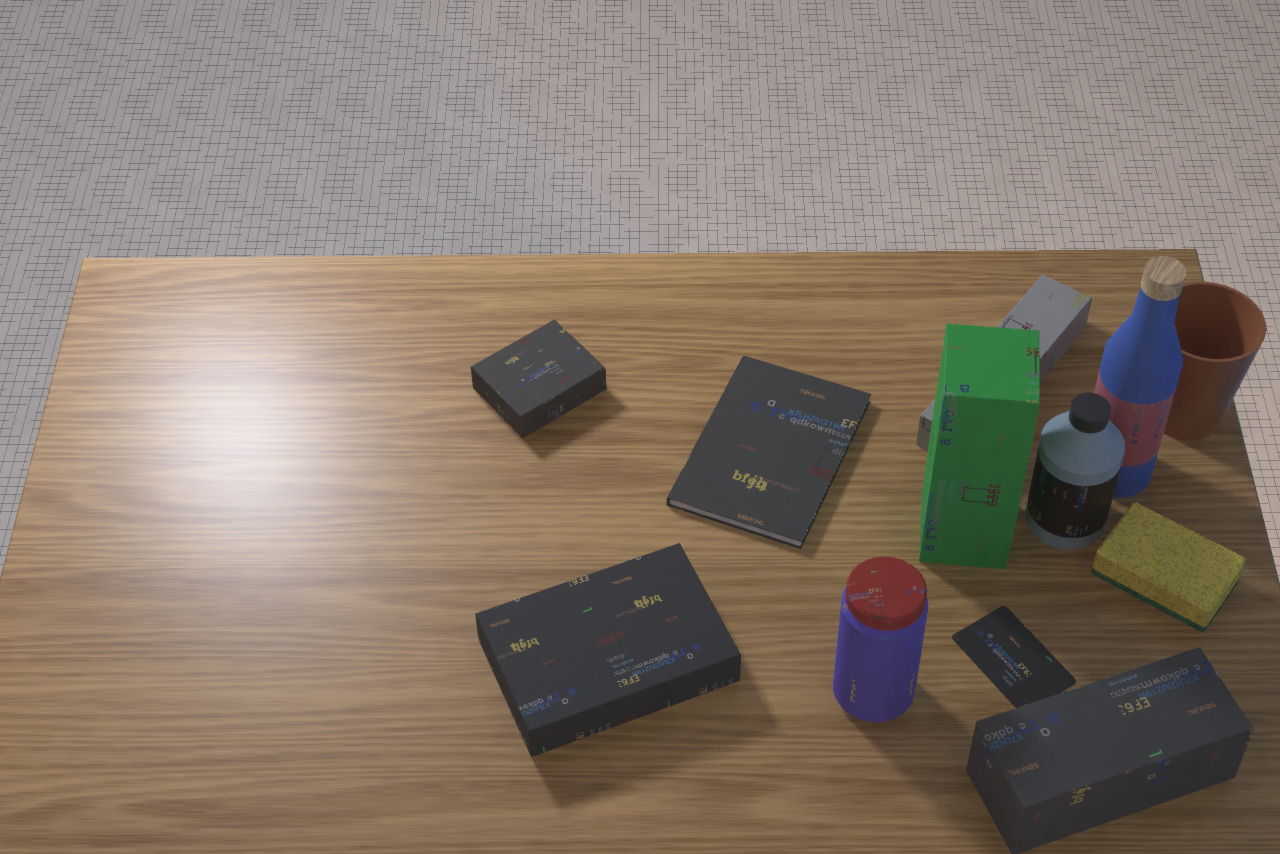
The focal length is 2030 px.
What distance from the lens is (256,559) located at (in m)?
1.63

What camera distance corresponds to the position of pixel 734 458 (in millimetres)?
1676

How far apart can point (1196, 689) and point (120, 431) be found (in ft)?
2.94

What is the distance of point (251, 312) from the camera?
5.929 ft

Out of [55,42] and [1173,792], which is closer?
[1173,792]

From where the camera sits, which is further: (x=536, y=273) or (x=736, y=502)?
(x=536, y=273)

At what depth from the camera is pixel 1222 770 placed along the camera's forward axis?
57.71 inches

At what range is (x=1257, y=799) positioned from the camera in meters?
1.47

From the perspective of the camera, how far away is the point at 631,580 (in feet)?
5.13

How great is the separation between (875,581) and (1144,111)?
6.550 ft

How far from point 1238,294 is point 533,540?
0.60 meters

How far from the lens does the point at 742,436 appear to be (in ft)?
5.55

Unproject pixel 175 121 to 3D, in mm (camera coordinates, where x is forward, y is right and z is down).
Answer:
(3250, -743, -488)

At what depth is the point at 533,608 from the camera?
5.079ft

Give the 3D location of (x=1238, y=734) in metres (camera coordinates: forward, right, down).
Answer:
(1.430, 0.421, 0.216)

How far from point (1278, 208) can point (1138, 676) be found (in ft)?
5.92

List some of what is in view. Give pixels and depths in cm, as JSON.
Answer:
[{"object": "box", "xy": [538, 378], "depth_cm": 171.2}, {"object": "card", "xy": [1013, 658], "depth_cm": 155.4}]
